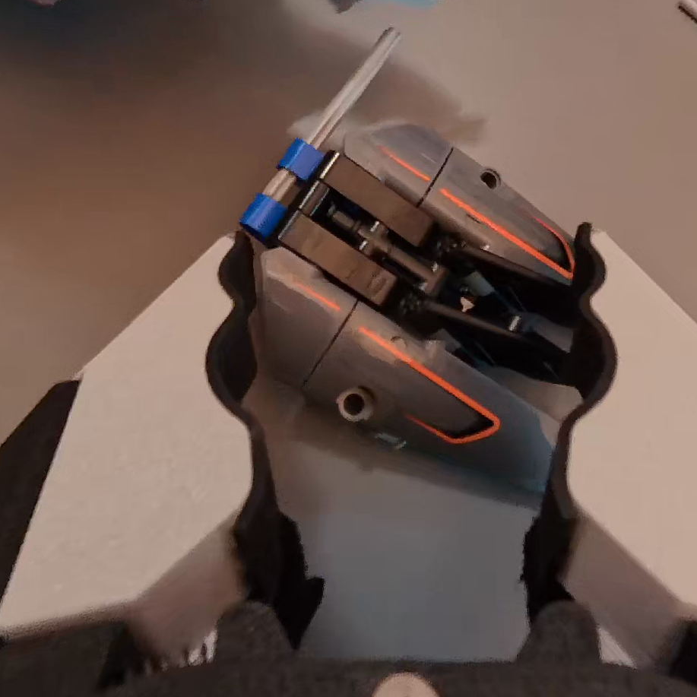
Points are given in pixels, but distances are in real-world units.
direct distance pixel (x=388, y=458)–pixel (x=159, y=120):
11.8 centimeters.
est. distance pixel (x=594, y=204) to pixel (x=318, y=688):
14.4 centimeters.
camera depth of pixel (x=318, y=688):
5.5 centimeters.
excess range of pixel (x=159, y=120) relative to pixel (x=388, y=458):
2.8 centimeters.
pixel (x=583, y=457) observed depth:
7.6 centimeters.
